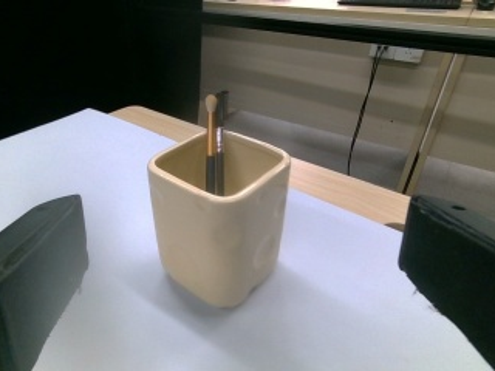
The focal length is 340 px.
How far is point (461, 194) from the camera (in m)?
1.37
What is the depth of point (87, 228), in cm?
34.5
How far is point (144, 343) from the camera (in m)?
0.24
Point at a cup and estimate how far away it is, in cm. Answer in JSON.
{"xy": [218, 224], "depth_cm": 20.8}
